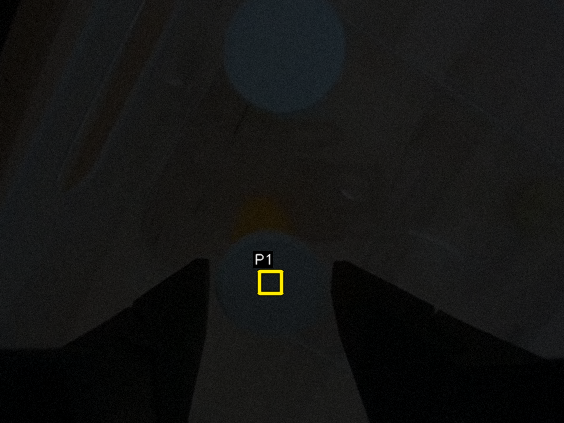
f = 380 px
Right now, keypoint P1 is 22 millimetres from the gripper tips.
